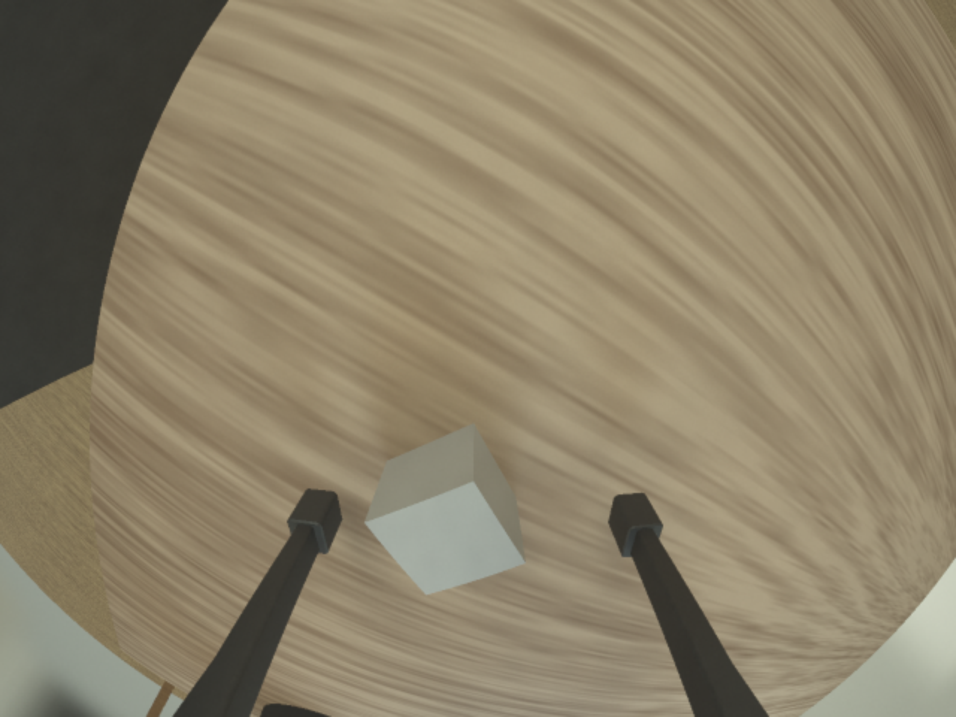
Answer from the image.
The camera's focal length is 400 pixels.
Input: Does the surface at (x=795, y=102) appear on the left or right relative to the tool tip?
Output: Easy: right.
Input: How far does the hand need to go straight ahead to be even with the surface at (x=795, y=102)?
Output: 0.7 inches in the pointing direction.
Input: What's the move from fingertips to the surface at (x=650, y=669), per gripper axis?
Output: Looks like 4.0 inches right, 5.8 inches down and 0.6 inches forward.
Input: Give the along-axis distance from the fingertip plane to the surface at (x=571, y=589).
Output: Estimated 0.6 inches.
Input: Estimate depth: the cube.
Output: 3.7 inches.
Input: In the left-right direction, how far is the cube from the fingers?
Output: Maybe 0.3 inches left.
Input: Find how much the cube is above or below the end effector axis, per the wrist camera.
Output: I'd say 0.5 inches up.
